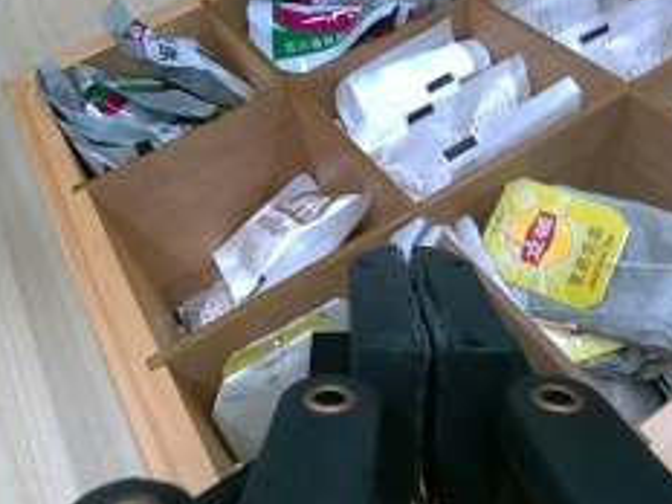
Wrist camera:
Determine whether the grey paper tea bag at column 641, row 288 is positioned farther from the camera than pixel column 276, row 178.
nope
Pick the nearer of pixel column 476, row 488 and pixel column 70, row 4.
pixel column 476, row 488
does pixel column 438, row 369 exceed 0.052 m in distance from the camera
yep
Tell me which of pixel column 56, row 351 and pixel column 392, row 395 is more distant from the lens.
pixel column 56, row 351
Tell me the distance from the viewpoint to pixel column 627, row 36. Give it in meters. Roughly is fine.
0.20 m
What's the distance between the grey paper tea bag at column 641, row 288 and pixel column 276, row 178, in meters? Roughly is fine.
0.12 m
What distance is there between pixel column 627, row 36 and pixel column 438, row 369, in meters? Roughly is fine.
0.17 m
